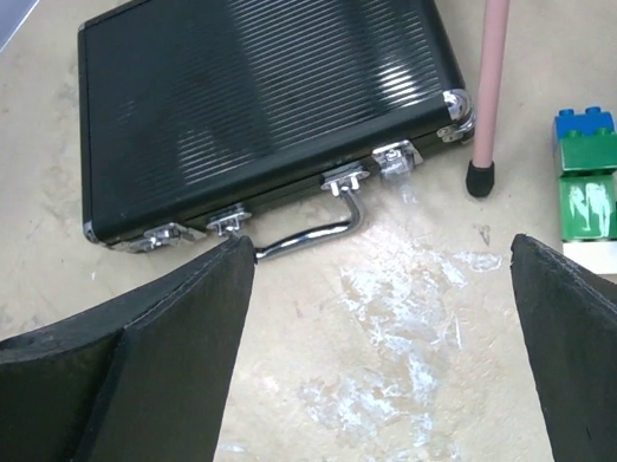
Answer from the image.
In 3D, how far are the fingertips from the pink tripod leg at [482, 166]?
That's about 21.3 cm.
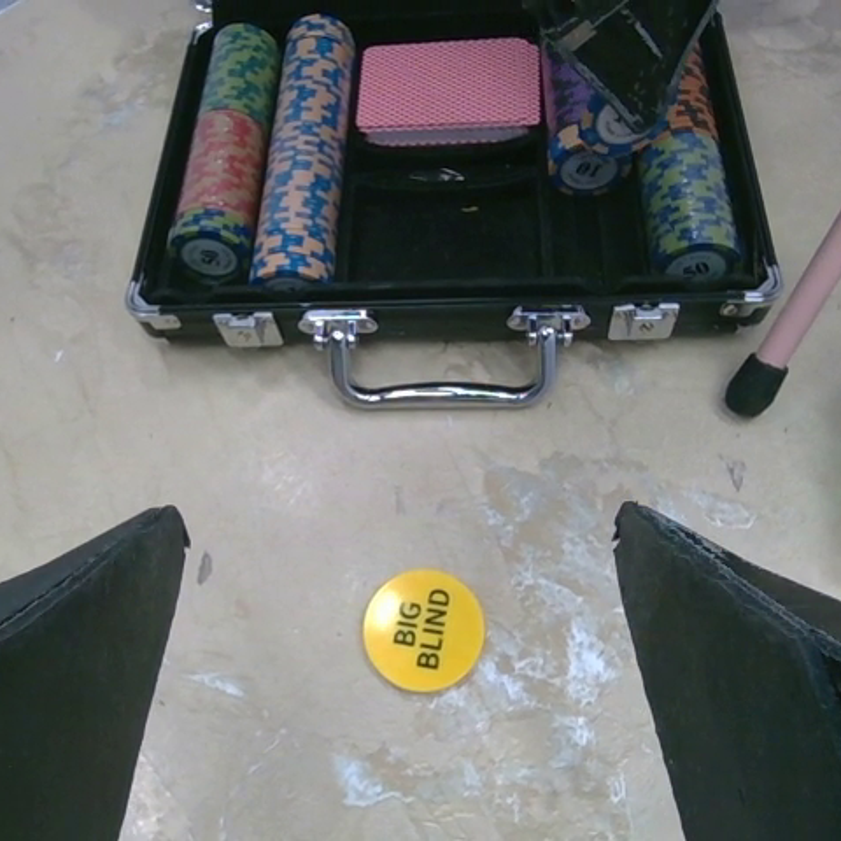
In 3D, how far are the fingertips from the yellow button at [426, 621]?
That's about 17.4 cm.
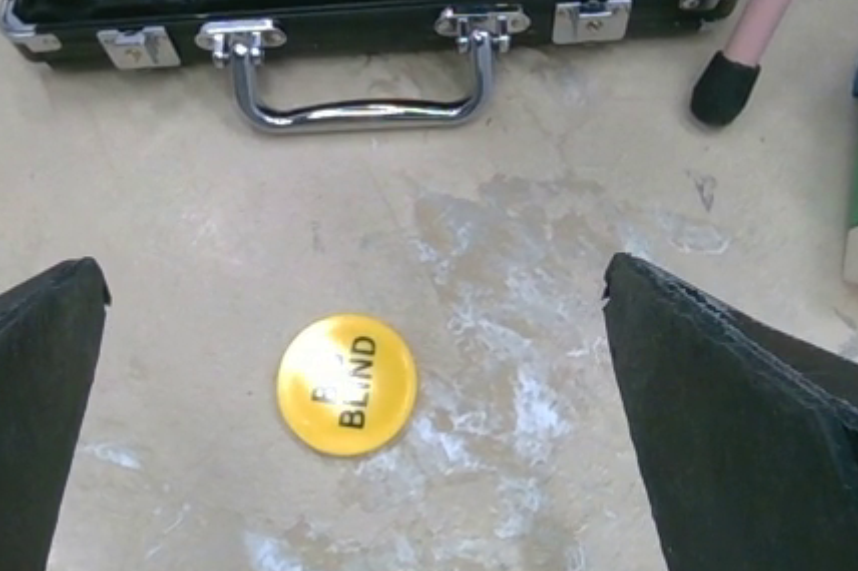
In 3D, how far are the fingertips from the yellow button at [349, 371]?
That's about 16.7 cm.
